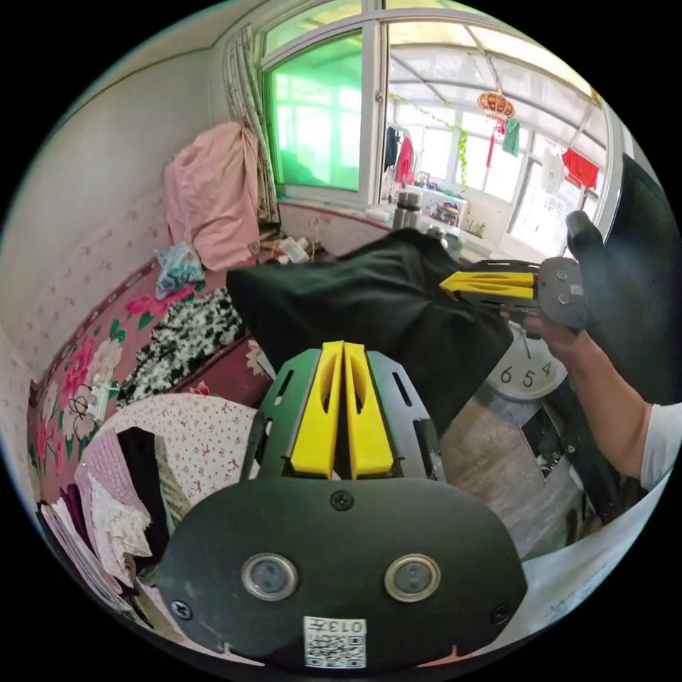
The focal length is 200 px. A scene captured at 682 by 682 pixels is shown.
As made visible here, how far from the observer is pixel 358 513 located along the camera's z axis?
4.2 cm

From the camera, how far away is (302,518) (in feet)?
0.133

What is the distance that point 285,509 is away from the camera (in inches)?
1.67

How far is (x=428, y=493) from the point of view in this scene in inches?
1.77

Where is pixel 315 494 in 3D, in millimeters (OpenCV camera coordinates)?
(-8, 42, 47)

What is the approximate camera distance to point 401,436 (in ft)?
0.225

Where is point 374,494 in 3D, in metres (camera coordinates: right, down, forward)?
(0.009, 0.042, 0.046)

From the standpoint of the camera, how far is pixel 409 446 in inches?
2.56

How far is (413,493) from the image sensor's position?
46 mm

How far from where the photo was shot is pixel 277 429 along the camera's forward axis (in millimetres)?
71

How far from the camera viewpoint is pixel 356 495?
4.6 centimetres

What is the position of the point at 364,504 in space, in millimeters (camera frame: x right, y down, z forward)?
(5, 43, 44)
